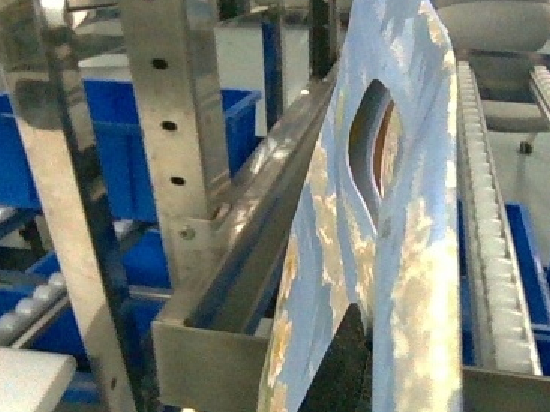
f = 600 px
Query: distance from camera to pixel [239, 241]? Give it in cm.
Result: 51.6cm
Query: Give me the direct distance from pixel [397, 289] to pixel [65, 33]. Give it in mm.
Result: 434mm
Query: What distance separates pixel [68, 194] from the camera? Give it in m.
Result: 0.492m
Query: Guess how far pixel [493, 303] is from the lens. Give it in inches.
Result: 19.0in
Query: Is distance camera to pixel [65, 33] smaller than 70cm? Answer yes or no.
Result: Yes
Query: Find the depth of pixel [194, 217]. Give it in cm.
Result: 50.5cm
